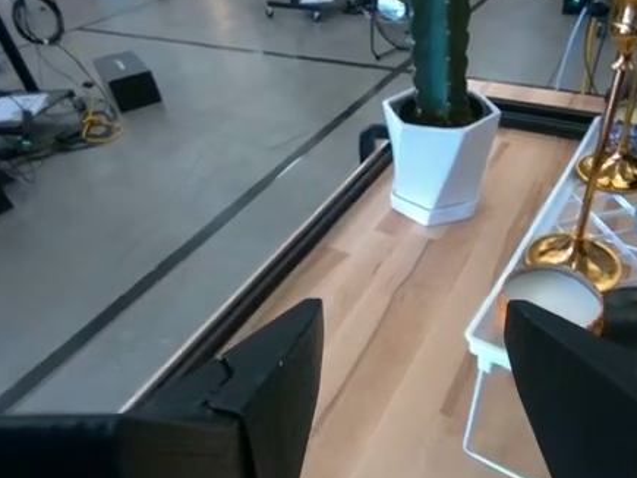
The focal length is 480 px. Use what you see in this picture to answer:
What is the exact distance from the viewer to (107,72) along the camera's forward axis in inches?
116.02

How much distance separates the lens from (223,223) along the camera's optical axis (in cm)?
206.2

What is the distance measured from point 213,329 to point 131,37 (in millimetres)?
4095

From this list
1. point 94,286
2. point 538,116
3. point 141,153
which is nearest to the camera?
point 538,116

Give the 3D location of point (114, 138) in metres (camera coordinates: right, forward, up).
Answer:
(-1.140, 2.820, 0.568)

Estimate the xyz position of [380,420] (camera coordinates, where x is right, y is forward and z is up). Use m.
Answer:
(0.056, 0.421, -0.162)

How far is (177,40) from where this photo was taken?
385.8cm

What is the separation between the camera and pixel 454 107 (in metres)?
0.540

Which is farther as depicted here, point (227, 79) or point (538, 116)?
point (227, 79)

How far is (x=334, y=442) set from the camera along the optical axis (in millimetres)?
415

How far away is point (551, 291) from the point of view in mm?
273

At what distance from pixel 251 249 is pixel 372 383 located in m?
1.495

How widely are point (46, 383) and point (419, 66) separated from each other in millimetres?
1593

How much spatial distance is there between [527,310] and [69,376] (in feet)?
5.829

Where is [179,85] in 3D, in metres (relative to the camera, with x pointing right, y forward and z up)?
(-0.922, 3.302, 1.029)

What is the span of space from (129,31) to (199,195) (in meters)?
2.596

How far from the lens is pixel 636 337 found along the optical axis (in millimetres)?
255

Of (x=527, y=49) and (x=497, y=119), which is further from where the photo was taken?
(x=527, y=49)

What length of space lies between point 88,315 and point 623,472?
1954 mm

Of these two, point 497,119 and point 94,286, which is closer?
point 497,119

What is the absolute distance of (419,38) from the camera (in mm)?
492

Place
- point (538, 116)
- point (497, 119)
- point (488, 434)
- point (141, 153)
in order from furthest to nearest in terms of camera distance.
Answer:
point (141, 153)
point (538, 116)
point (497, 119)
point (488, 434)

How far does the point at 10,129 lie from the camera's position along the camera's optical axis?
271.7 cm
